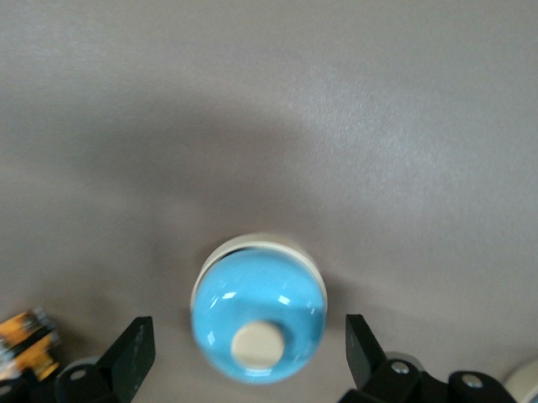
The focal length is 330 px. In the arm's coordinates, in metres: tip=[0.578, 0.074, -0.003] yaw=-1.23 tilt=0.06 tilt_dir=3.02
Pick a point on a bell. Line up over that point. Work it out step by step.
Bell: pixel (259, 321)
Spot straight below the gripper: (249, 321)
Offset right in the picture ≈ 0.008 m
Offset up in the picture ≈ 0.024 m
Picture right, in the arm's axes = (cos(yaw), sin(yaw)) = (cos(-1.23), sin(-1.23)) = (0.334, -0.942)
Picture up, in the arm's axes = (-sin(yaw), cos(yaw)) = (0.942, 0.334)
Move = offset right × picture right + offset up × picture up = 0.008 × (0.334, -0.942) + 0.024 × (0.942, 0.334) = (0.025, 0.000) m
Target = tip + move = (0.578, 0.074) + (0.025, 0.000) = (0.603, 0.074) m
Length of the move = √(0.025² + 0.000²) = 0.025 m
Lined up already (within 0.02 m)? 0.025 ≥ 0.02, so no
